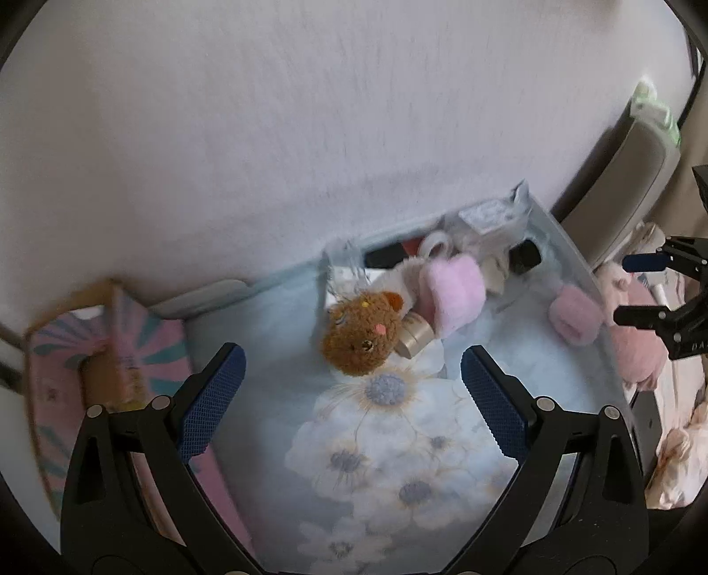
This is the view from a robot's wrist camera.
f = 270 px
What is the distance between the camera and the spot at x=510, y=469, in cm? 20.2 cm
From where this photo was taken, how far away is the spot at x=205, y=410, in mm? 74 mm
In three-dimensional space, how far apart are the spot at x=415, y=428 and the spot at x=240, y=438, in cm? 17.0 cm
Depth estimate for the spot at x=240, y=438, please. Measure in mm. 219 mm
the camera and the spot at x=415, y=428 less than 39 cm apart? Yes
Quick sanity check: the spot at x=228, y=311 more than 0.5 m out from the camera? No
